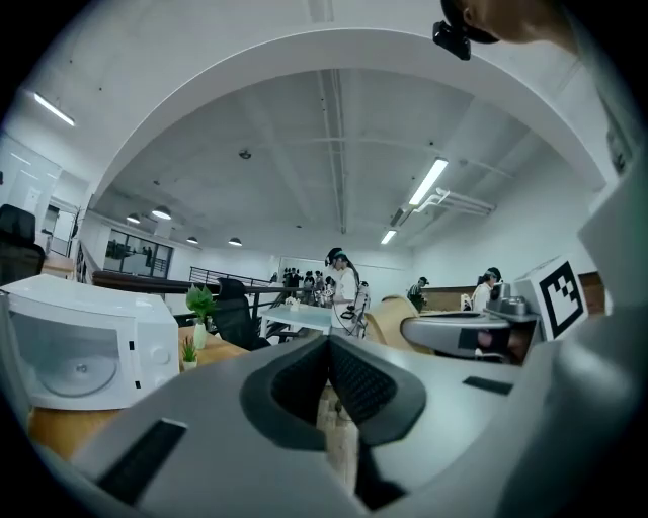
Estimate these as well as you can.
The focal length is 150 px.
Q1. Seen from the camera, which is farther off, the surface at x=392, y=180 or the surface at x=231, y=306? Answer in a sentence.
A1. The surface at x=392, y=180 is deeper.

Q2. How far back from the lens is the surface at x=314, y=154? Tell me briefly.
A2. Around 8.2 ft.

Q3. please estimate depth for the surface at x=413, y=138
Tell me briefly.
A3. Roughly 5.5 ft.

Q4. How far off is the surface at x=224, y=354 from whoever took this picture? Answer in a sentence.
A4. The camera is 1.8 ft from the surface at x=224, y=354.

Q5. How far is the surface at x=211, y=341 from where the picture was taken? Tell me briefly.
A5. Roughly 2.0 ft.

